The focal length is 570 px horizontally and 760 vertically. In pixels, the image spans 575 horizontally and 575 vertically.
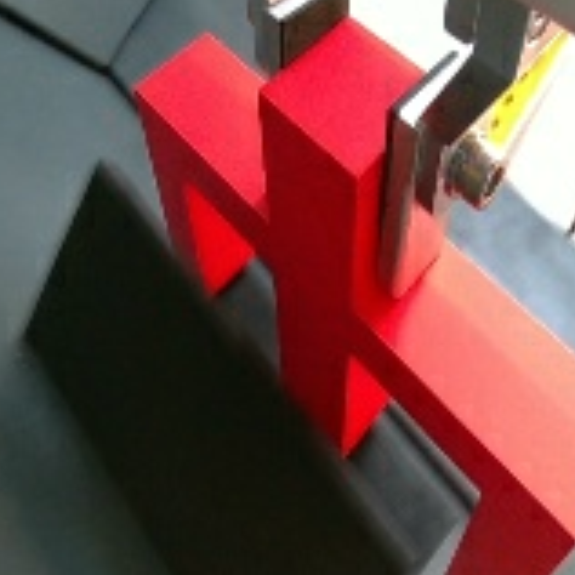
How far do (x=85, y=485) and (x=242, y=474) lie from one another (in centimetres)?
4.4

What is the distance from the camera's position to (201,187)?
17.6cm

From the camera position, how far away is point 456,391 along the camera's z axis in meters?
0.13

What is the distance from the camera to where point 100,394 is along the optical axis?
161 millimetres

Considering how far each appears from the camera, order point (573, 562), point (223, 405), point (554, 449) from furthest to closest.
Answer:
point (573, 562)
point (223, 405)
point (554, 449)

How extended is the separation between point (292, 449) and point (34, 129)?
0.24 metres

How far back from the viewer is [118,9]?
1.648 ft

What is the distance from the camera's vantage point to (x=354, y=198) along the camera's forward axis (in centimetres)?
11.8

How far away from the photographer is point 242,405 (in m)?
0.14

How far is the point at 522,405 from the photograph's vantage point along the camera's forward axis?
12.6cm

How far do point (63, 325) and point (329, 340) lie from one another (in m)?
0.08

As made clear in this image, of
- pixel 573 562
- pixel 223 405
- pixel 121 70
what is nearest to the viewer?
pixel 223 405

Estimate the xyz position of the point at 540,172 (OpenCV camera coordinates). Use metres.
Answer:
(0.268, -0.091, 0.593)

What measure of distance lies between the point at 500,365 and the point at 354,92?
0.06 metres

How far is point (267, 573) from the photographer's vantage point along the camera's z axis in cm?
13.3

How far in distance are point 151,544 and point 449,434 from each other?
0.08 m

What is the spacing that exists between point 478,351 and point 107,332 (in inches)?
3.92

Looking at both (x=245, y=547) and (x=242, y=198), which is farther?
(x=242, y=198)

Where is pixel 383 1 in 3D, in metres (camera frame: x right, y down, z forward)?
(0.106, -0.235, 0.630)

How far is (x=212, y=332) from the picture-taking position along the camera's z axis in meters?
0.14

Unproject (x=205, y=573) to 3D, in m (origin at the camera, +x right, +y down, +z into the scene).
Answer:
(-0.020, 0.053, 0.141)

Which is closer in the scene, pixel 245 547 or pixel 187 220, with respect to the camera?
pixel 245 547

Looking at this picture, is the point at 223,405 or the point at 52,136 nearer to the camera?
the point at 223,405
